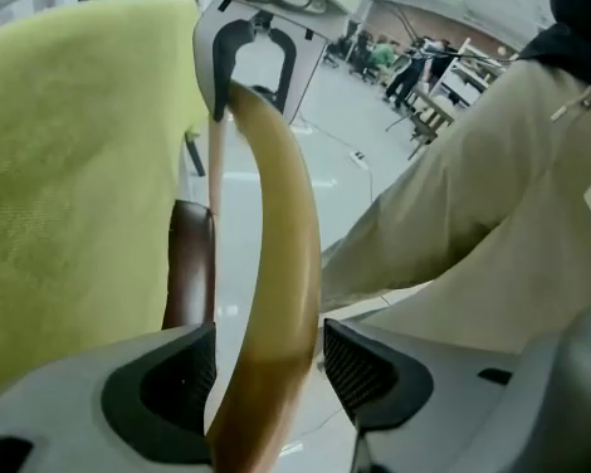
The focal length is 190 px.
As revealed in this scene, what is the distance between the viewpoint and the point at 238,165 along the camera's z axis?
1075mm

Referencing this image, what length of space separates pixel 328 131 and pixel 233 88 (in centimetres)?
171.7

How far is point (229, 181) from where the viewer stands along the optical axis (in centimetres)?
100.1

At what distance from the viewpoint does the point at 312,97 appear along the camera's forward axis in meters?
1.912

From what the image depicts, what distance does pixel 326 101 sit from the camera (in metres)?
1.978

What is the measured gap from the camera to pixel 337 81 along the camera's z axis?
2.587 metres

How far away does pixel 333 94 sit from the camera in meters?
2.172

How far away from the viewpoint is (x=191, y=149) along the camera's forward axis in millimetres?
729

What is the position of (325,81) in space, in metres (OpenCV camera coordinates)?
(0.514, -2.324, 2.395)

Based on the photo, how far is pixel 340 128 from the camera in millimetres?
1716

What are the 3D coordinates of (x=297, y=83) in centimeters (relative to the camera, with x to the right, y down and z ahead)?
(0.5, -13.0, 13.6)

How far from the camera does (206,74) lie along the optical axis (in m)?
0.125

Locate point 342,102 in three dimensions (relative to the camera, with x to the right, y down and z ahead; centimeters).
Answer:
(64.2, -168.2, 211.0)
